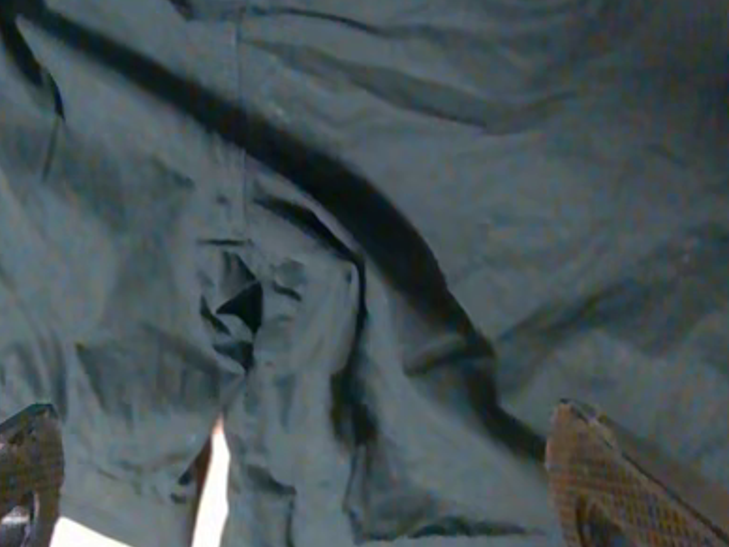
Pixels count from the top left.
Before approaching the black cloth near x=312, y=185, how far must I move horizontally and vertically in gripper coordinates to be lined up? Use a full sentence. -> The sideways and vertical offset from the gripper's axis to the black cloth near x=312, y=185 is 0.2 inches to the right and 2.0 inches down.
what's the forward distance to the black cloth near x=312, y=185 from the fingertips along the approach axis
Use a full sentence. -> The forward distance from the fingertips along the gripper's axis to the black cloth near x=312, y=185 is 9.9 inches.
